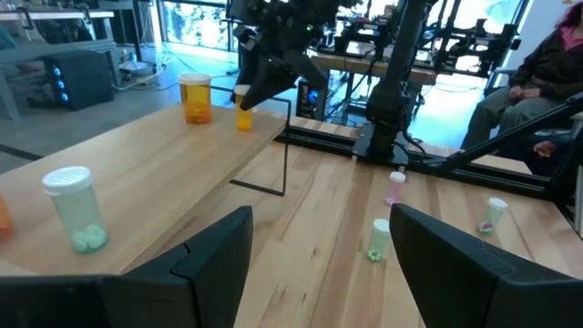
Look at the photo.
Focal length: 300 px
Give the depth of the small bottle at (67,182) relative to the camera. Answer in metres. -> approx. 0.197 m
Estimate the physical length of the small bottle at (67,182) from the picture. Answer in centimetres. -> approx. 6.5 cm
